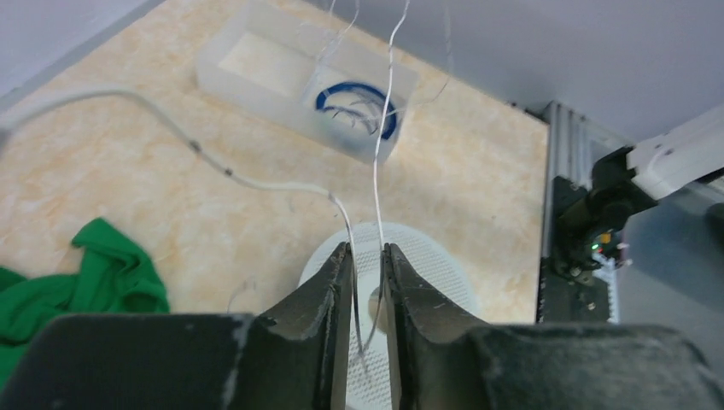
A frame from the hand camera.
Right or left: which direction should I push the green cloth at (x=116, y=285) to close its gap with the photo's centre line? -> right
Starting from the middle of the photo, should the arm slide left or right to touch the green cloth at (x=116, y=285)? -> left
